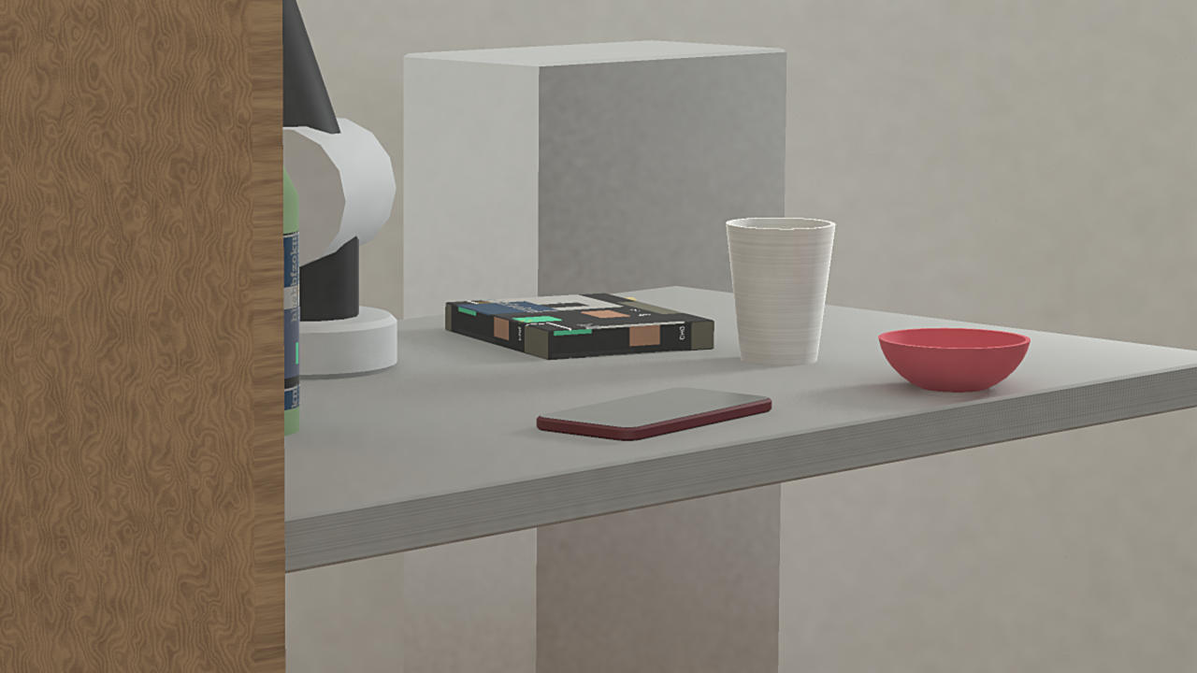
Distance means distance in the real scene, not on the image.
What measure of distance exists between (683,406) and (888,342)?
0.583ft

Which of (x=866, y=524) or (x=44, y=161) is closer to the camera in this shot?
(x=44, y=161)

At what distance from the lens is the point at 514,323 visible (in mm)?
2531

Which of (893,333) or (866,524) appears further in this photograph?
(866,524)

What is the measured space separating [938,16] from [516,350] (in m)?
2.57

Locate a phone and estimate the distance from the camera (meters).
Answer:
(654,414), 2.213 meters

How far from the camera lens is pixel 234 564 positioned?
75.18 inches

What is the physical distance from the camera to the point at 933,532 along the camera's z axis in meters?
5.10

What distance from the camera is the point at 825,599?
5142mm

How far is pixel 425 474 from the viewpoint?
2.05 metres

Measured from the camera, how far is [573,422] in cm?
218.6

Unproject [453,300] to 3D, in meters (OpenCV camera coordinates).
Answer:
(-0.166, -0.041, 4.246)

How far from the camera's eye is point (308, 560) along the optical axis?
193.7 centimetres

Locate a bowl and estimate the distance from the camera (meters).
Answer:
(954, 357), 2.333 meters

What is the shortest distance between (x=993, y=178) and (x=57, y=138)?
124.24 inches

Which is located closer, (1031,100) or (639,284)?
(639,284)

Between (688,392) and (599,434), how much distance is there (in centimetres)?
14.0

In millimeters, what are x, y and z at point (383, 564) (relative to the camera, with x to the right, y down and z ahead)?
(-302, 321, 5242)

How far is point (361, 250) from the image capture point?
5187 millimetres
